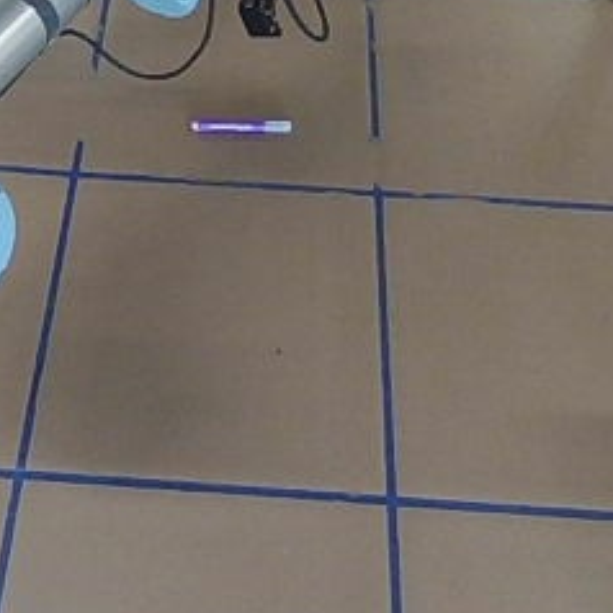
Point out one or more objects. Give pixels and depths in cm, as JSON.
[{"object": "purple highlighter pen", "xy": [204, 124], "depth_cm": 129.5}]
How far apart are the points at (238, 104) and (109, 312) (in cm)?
36.8
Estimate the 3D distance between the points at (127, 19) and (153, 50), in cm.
7.6
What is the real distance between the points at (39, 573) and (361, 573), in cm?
32.6
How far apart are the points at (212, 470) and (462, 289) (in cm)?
37.8
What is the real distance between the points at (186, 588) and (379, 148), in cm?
62.2
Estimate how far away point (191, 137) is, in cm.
129.1
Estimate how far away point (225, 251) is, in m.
1.187
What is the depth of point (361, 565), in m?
0.969
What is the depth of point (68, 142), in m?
1.286
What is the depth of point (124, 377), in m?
1.087
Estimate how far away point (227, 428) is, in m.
1.053
